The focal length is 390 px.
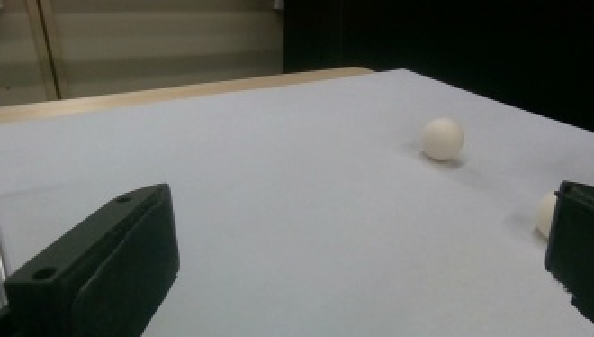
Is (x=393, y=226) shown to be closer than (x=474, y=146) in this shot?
Yes

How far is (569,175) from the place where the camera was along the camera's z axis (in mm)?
363

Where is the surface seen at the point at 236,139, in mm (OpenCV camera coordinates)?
(-55, -26, 365)

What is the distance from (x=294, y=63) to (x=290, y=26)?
13.4 cm

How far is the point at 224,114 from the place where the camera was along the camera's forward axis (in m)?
0.413

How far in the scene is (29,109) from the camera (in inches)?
17.18

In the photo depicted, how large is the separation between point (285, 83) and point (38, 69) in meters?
1.103

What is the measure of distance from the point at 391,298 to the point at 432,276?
1.36 inches

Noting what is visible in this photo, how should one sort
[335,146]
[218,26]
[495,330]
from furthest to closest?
[218,26] → [335,146] → [495,330]

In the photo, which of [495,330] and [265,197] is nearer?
[495,330]

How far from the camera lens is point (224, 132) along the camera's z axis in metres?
0.376

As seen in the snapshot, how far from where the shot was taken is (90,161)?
30.8 cm

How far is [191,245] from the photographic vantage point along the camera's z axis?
0.233 metres

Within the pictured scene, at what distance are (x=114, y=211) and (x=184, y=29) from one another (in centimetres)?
161.1

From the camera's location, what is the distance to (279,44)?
183.6 centimetres

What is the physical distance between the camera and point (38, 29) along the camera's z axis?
49.98 inches

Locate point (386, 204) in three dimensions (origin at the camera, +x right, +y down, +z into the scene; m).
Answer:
(0.067, 0.027, 0.291)

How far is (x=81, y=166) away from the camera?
29.9 centimetres

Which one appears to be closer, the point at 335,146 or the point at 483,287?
the point at 483,287

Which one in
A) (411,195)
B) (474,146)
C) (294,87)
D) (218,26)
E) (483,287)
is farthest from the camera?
(218,26)

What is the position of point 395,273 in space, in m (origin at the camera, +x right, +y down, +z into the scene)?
(0.058, 0.062, 0.226)

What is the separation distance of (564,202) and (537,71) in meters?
0.919

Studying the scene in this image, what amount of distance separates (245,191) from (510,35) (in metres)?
0.843
